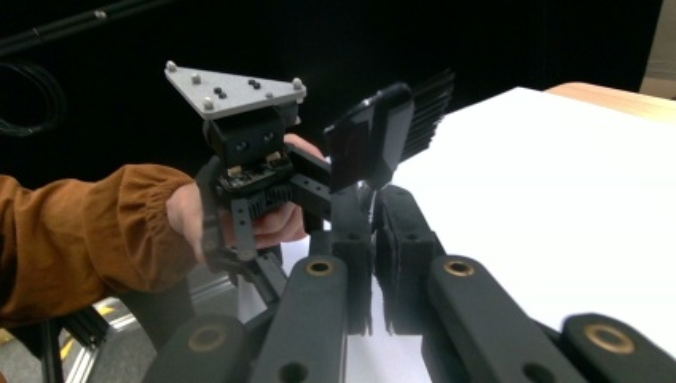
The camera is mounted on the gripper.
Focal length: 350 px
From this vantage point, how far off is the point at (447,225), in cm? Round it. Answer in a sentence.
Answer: The estimated depth of the point at (447,225) from the camera is 35 cm.
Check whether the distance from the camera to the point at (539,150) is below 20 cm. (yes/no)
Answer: no
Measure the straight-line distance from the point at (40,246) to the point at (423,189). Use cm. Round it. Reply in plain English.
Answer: Straight-line distance, the point at (40,246) to the point at (423,189): 39 cm.
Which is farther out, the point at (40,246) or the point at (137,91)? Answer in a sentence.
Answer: As for the point at (40,246) and the point at (137,91), the farther away is the point at (137,91).
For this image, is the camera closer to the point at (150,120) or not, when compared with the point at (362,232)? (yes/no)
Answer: no
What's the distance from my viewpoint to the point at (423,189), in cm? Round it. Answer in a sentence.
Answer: From the lens, the point at (423,189) is about 41 cm away.
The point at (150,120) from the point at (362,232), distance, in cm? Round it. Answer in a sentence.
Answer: Between the point at (150,120) and the point at (362,232), the distance is 97 cm.
